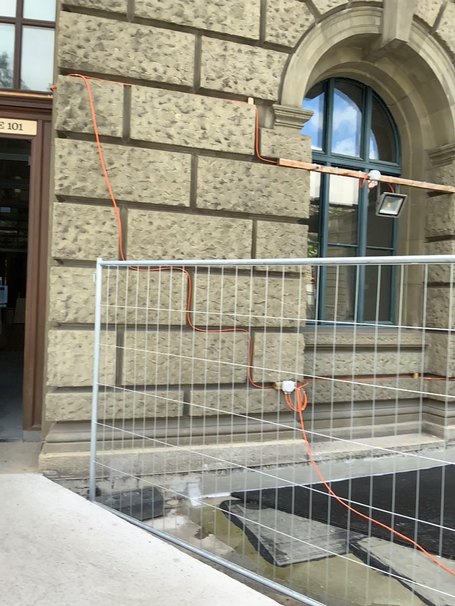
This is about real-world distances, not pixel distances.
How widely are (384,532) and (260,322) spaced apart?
1.93 metres

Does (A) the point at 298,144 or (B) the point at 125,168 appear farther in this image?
(A) the point at 298,144

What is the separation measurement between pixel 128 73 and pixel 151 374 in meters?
2.49

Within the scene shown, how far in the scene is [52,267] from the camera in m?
4.06

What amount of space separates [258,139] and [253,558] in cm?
337

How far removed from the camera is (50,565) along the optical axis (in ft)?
9.06

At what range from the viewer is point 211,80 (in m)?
4.38

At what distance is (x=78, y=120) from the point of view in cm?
405

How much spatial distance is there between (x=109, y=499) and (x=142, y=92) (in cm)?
328

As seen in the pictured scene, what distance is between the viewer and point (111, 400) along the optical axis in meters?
4.12

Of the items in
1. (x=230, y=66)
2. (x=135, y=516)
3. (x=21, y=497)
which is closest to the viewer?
(x=21, y=497)

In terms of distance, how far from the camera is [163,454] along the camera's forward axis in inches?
167

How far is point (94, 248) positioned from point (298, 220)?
1.85 metres

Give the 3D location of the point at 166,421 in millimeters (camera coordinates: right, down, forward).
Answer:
(-531, 1020, 4289)

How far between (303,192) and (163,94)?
4.92 feet

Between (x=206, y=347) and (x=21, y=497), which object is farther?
(x=206, y=347)

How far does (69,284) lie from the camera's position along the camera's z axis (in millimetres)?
4039

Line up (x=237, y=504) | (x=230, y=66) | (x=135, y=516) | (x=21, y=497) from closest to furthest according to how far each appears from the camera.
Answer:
(x=21, y=497), (x=135, y=516), (x=237, y=504), (x=230, y=66)

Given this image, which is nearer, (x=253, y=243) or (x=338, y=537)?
(x=338, y=537)

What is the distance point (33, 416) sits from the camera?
14.5 ft

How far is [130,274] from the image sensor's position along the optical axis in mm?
4156

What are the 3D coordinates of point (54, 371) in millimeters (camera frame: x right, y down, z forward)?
(-1386, 562, 4031)

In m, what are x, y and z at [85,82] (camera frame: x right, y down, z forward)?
(-1.15, -1.75, 4.05)
